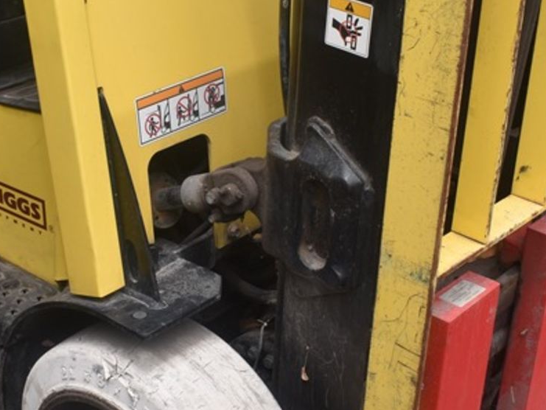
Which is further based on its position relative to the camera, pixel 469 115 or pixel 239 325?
pixel 239 325

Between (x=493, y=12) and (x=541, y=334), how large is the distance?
1.00 meters

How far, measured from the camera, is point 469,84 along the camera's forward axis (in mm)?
2437

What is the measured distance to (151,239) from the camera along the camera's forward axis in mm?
2823

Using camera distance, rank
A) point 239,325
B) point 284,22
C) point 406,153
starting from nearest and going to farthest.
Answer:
1. point 406,153
2. point 284,22
3. point 239,325

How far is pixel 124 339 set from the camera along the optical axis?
2629mm

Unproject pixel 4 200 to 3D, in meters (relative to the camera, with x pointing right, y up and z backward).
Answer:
(-0.74, 0.01, -2.89)

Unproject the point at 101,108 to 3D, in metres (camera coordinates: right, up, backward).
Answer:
(-0.41, 0.23, -2.51)

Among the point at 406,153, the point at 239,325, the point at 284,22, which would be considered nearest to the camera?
the point at 406,153

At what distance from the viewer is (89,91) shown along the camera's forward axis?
239 centimetres

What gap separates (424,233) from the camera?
2.09 m

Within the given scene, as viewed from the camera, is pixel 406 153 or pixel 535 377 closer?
pixel 406 153

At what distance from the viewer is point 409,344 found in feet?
7.26

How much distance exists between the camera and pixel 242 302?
3253 mm

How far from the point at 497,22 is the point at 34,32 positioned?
1.01 meters

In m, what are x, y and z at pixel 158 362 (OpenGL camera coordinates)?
(-0.28, -0.38, -2.54)

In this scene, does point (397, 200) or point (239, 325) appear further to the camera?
point (239, 325)

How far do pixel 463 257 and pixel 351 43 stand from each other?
494mm

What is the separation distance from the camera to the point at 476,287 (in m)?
2.35

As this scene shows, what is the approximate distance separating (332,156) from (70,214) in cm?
67

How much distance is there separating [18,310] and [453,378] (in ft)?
3.91

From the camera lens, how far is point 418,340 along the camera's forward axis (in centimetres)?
219

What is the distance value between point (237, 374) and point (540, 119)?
3.09 feet
